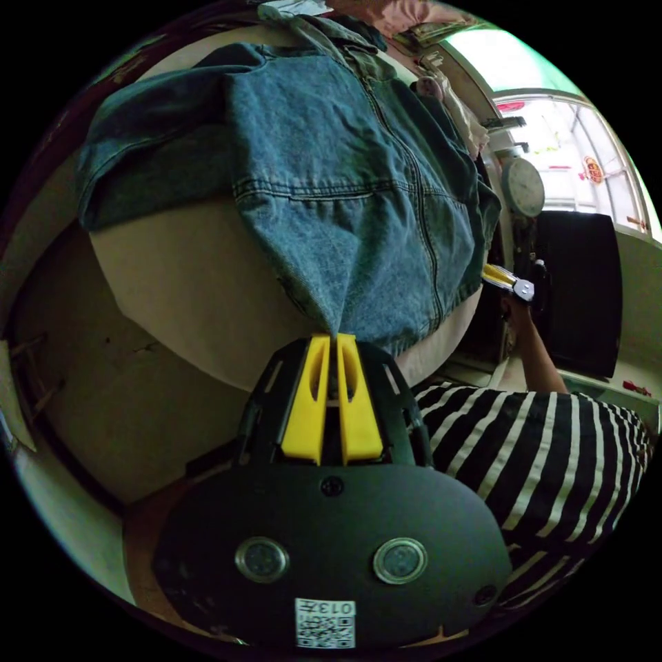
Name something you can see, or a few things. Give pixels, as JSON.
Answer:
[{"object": "round wall clock", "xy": [523, 187]}, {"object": "blue denim jacket", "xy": [345, 193]}, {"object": "round beige table", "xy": [186, 289]}]

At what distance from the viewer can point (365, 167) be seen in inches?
6.29
